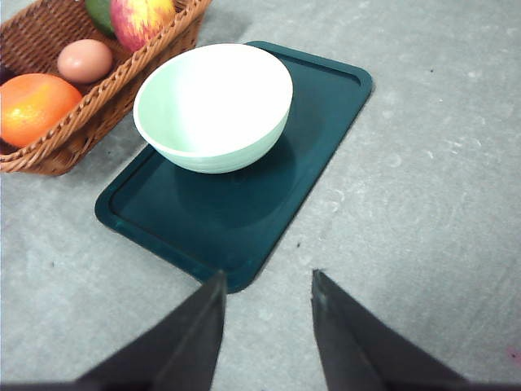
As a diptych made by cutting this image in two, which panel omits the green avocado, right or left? right
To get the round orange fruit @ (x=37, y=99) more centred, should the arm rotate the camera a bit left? yes
